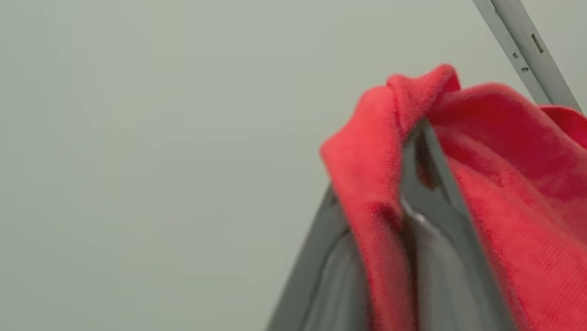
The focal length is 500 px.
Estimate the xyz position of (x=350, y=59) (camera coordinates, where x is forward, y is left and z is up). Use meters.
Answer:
(0.597, -0.071, 0.132)

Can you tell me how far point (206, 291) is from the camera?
21.54 inches

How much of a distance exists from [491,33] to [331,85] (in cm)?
29.1

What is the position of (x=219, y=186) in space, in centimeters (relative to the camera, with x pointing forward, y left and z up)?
(54.3, 7.5, -2.0)

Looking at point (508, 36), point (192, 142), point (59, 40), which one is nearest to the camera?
point (59, 40)

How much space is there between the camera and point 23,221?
474mm

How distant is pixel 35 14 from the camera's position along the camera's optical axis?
1.513 feet

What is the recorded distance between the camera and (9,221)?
0.47 meters

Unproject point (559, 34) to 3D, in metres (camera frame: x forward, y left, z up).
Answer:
(0.743, -0.442, 0.215)

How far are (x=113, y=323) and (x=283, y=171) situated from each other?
217 mm

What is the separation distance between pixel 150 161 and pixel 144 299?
0.13 m

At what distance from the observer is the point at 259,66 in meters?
0.55

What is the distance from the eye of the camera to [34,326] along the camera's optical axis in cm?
48.5

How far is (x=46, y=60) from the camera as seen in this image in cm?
46.9

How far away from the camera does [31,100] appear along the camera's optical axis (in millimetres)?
468

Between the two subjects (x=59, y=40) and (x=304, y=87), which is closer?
(x=59, y=40)

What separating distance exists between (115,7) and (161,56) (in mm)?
61

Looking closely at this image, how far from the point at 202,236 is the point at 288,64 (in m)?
0.21

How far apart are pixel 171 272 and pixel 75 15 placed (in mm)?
262

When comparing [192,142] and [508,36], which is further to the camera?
[508,36]

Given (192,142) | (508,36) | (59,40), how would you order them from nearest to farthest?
(59,40) → (192,142) → (508,36)

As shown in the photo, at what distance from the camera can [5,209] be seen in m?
0.47
